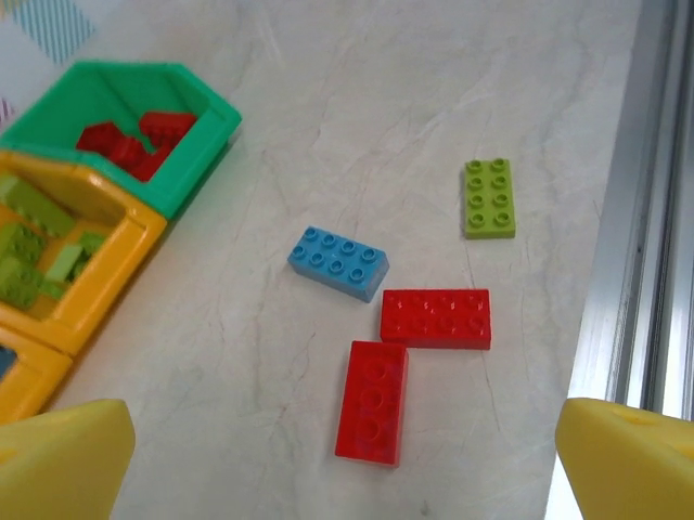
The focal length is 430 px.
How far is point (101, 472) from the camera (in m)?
0.082
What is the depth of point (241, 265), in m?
0.333
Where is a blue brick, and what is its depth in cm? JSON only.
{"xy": [352, 268], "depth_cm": 28.0}
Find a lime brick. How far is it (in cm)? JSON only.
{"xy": [490, 216], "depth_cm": 28.9}
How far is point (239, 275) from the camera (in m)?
0.328
